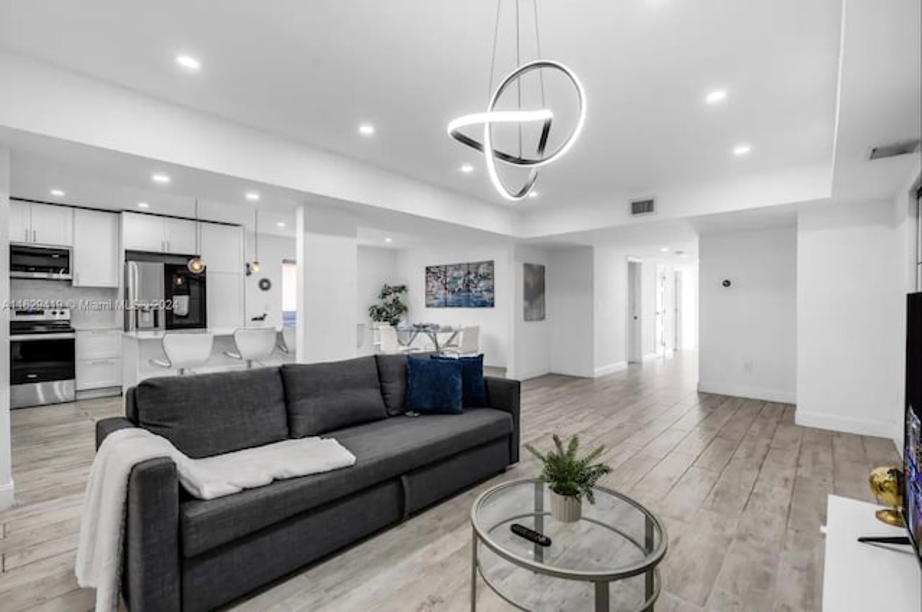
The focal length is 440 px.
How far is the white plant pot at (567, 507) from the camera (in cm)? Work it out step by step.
Opposite edges: (550, 507), (582, 507)
Physical size across the view ≈ 12.8 cm
Size in the image = 582 - 550 = 32 px
Distance from the camera = focal length × physical size / size in the image = 440 × 12.8 / 32 = 176.0 cm
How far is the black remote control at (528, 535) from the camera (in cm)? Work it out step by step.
Opposite edges: (510, 525), (551, 544)
Physical size across the view ≈ 17.6 cm
Size in the image = √((551 - 510)² + (544 - 525)²) = 45 px
Distance from the camera = focal length × physical size / size in the image = 440 × 17.6 / 45 = 172.1 cm
